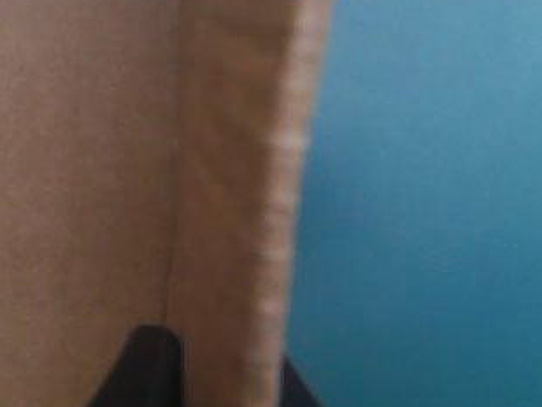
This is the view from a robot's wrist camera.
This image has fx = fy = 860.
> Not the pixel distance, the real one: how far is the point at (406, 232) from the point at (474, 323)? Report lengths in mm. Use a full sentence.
The real-world distance between the point at (406, 232) and the point at (474, 323) is approximately 26 mm.
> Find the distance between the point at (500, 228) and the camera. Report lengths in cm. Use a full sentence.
The point at (500, 228) has a depth from the camera of 19.2 cm.
